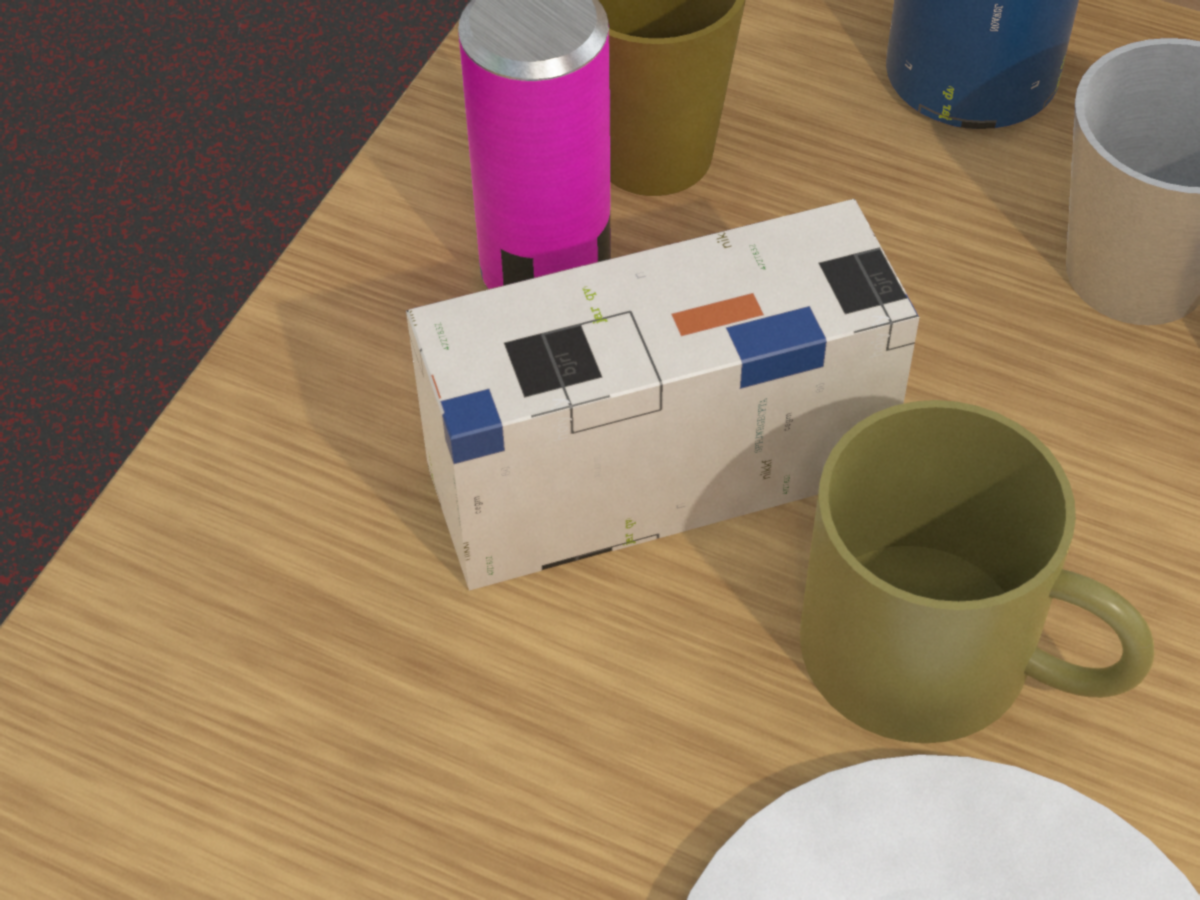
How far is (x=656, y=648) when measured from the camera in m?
0.69

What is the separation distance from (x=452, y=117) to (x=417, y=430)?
6.67 inches

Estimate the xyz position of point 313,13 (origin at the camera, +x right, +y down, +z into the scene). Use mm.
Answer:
(-319, -486, 2191)

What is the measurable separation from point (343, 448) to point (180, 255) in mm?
1289

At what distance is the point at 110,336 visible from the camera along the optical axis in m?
1.92

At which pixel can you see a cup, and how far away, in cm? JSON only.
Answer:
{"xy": [1129, 210], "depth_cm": 72.2}

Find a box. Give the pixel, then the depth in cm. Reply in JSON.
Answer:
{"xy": [655, 388], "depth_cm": 64.8}

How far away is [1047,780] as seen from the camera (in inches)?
25.18

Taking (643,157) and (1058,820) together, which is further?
(643,157)

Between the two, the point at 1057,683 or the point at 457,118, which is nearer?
the point at 1057,683

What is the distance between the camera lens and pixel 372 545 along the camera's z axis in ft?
2.37

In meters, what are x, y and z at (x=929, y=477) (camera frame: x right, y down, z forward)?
(0.114, 0.009, 0.679)

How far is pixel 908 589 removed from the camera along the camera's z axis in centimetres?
70.3

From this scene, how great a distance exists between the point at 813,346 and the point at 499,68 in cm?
14.6

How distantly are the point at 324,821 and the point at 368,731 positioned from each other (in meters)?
0.04

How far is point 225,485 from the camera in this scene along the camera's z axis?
73.8cm

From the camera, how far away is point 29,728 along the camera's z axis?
0.68 meters

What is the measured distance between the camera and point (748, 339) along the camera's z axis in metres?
0.66
